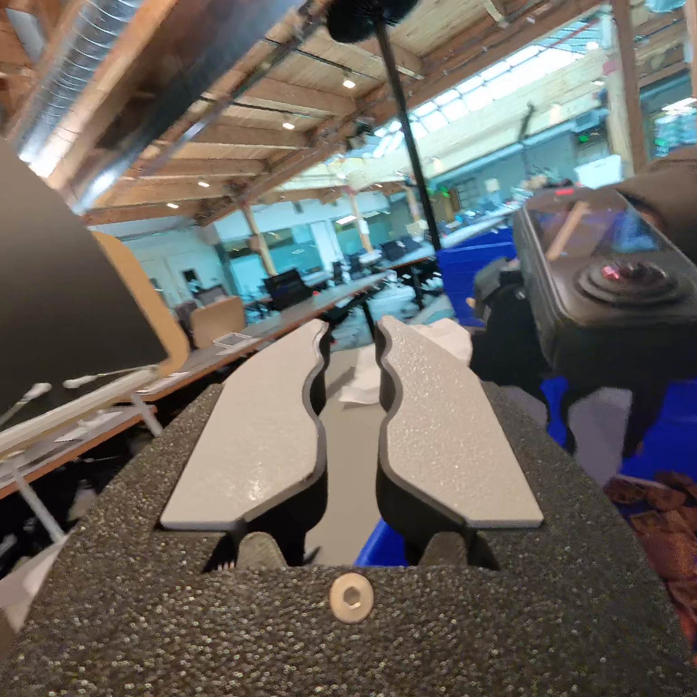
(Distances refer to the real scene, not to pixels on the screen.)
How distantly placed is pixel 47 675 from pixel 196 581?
1.9 cm

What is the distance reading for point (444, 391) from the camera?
0.299 ft

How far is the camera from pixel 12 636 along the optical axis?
1.111 feet

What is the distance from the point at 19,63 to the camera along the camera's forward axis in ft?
8.94

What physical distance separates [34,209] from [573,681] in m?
0.68

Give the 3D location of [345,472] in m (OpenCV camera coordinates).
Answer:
(-0.004, 0.138, 0.407)

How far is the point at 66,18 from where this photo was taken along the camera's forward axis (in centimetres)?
208.5

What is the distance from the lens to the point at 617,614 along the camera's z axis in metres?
0.05

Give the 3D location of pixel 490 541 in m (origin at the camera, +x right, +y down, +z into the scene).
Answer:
(0.023, 0.032, 0.060)

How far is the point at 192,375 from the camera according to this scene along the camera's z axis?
1.77 meters

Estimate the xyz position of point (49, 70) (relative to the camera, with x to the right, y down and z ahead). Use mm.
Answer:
(-1892, -1756, 2348)

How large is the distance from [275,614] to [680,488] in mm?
314

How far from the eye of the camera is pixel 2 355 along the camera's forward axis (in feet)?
1.36

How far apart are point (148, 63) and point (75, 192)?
6.527 ft

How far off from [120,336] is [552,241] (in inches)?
21.14

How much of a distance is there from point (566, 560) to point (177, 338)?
58.8 centimetres

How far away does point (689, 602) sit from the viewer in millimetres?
181

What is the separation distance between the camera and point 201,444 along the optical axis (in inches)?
3.07
